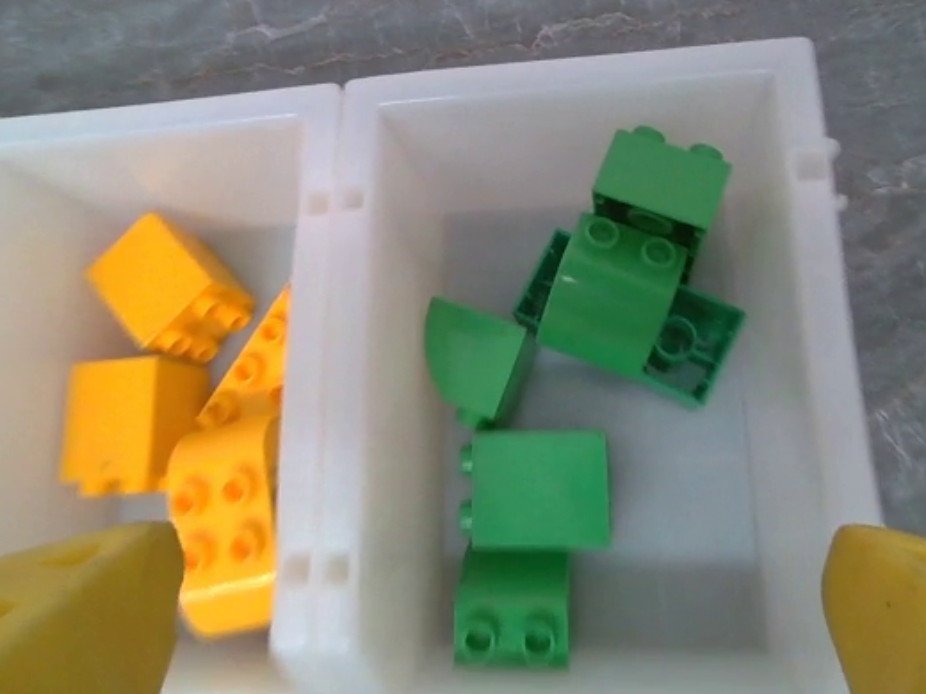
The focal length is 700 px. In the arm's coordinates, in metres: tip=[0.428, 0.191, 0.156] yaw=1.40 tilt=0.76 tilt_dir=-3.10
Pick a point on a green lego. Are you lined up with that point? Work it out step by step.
Green lego: pixel (510, 600)
Going straight down, the gripper lands at: (577, 528)
Gap right in the image ≈ -0.020 m
Gap up in the image ≈ -0.020 m
Image right, in the arm's axes = (cos(yaw), sin(yaw)) = (cos(1.40), sin(1.40)) = (0.170, 0.985)
Image up, in the arm's axes = (-sin(yaw), cos(yaw)) = (-0.985, 0.170)
Move = gap right × image right + gap up × image up = -0.020 × (0.170, 0.985) + (-0.020) × (-0.985, 0.170) = (0.016, -0.023) m
New position = tip + move = (0.428, 0.191) + (0.016, -0.023) = (0.444, 0.168) m
Distance to move = √(0.016² + (-0.023)²) = 0.028 m
Lined up (within 0.02 m)? 0.028 ≥ 0.02, so no
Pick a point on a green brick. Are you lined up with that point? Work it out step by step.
Green brick: pixel (479, 355)
Going straight down, the gripper lands at: (577, 528)
Gap right in the image ≈ -0.028 m
Gap up in the image ≈ 0.048 m
Image right, in the arm's axes = (cos(yaw), sin(yaw)) = (cos(1.40), sin(1.40)) = (0.170, 0.985)
Image up, in the arm's axes = (-sin(yaw), cos(yaw)) = (-0.985, 0.170)
Move = gap right × image right + gap up × image up = -0.028 × (0.170, 0.985) + 0.048 × (-0.985, 0.170) = (-0.052, -0.019) m
New position = tip + move = (0.428, 0.191) + (-0.052, -0.019) = (0.376, 0.172) m
Distance to move = √((-0.052)² + (-0.019)²) = 0.055 m
Lined up (within 0.02 m)? 0.055 ≥ 0.02, so no
